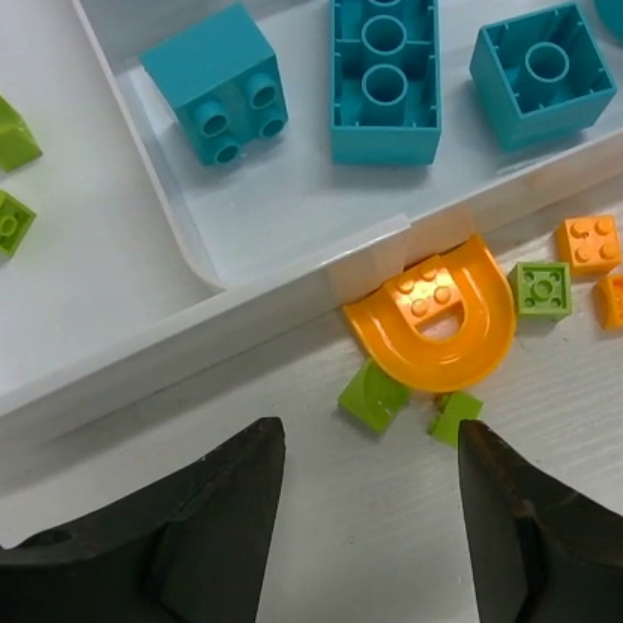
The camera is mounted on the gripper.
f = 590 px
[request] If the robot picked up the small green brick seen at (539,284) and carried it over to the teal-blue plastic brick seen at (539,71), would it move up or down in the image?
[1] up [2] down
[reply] 1
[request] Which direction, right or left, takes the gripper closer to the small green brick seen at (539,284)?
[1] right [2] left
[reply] 1
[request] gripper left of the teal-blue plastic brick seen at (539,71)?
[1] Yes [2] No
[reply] 1
